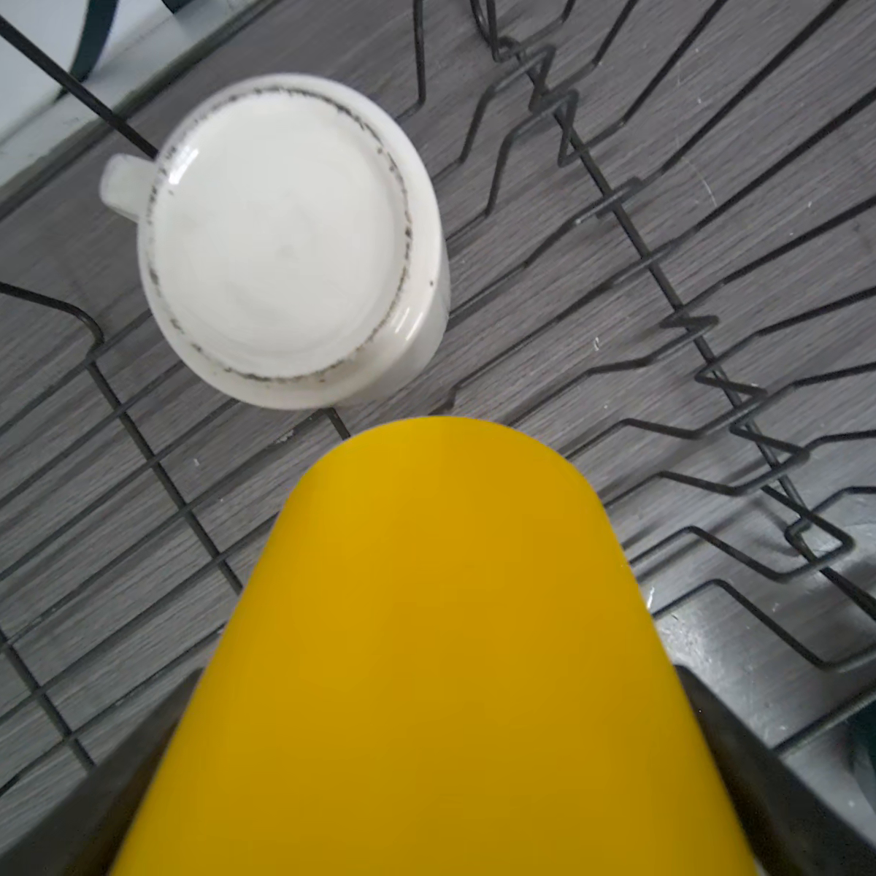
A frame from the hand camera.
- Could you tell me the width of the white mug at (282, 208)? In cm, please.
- 7.7 centimetres
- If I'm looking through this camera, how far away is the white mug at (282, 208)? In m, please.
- 0.122 metres
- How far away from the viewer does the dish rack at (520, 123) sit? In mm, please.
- 223 millimetres
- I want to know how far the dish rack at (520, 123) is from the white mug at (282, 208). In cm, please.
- 14.9 centimetres
